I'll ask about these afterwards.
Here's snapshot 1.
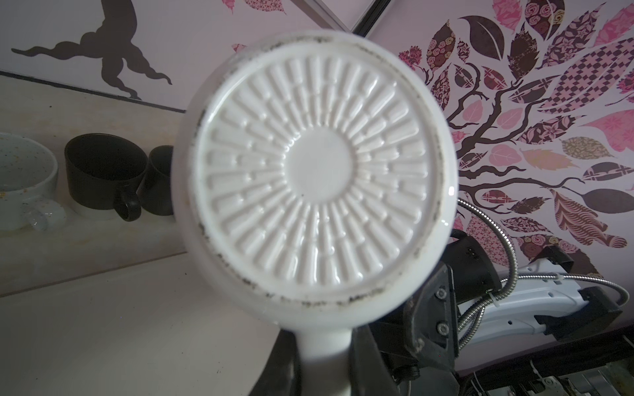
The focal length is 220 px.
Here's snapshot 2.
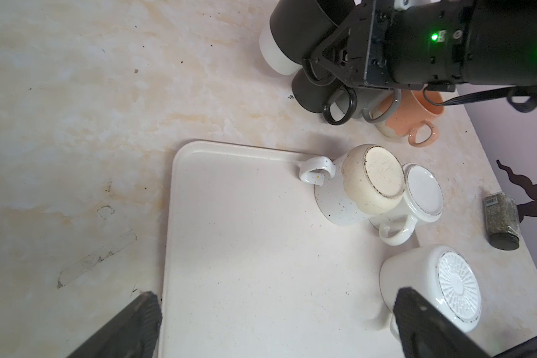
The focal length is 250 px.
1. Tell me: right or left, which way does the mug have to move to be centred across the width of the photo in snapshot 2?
Left.
